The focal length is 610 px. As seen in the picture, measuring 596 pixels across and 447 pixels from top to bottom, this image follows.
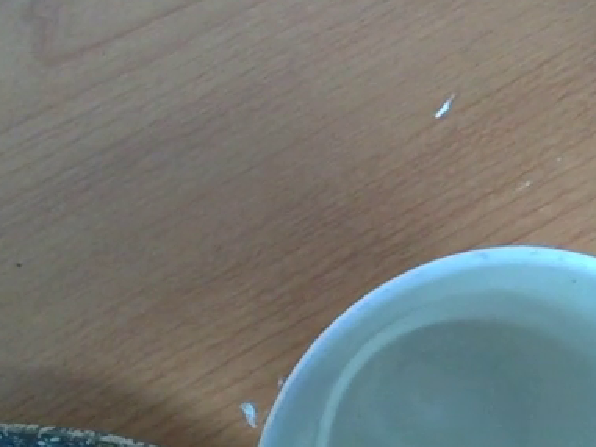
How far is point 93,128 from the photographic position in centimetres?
20.8

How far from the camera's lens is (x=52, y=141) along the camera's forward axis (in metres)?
0.209

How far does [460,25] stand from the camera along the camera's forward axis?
0.660 feet

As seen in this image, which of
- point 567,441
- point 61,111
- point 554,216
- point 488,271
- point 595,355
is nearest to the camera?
point 488,271

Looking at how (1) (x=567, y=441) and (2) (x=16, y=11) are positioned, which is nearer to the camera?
(1) (x=567, y=441)

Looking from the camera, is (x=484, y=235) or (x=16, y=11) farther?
(x=16, y=11)

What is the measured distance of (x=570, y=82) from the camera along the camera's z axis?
0.194m

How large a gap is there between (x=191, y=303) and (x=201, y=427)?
1.51 inches

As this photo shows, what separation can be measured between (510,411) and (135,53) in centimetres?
16.4

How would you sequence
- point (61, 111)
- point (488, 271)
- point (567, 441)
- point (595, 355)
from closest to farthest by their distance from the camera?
point (488, 271) < point (595, 355) < point (567, 441) < point (61, 111)

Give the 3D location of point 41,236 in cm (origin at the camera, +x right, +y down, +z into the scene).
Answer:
(-8.1, 0.5, 20.4)

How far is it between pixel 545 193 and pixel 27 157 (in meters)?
0.167

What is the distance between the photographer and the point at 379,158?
0.645ft

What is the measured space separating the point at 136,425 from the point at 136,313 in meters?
0.035

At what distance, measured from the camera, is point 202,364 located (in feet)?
0.629

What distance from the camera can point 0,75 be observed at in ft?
0.705

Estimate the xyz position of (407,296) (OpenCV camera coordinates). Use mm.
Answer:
(17, 11, 92)

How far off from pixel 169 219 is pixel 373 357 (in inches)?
3.09

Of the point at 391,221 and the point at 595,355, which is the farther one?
the point at 391,221

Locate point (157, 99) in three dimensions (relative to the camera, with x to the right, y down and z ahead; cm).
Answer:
(-4.5, -4.0, 20.8)

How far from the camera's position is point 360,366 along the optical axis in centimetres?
17.3

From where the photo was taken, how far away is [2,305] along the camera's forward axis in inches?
7.95

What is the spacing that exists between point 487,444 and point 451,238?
2.51 inches
